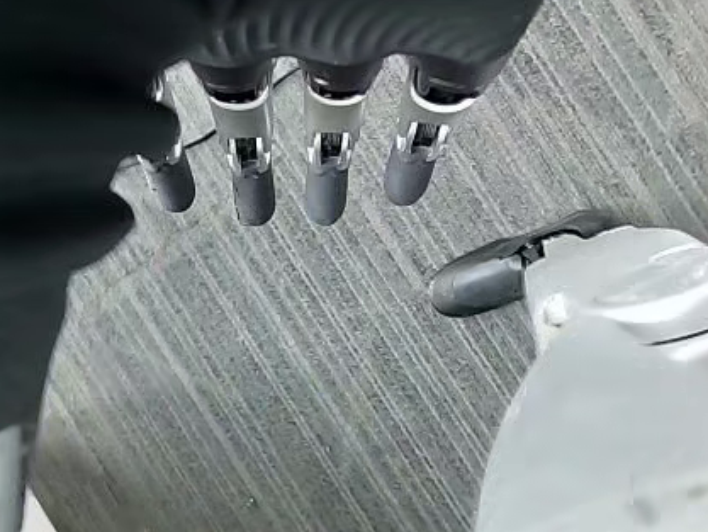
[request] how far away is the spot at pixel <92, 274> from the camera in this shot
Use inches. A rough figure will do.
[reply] 27 in
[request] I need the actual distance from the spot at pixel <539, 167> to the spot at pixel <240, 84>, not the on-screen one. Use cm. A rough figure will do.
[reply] 53 cm
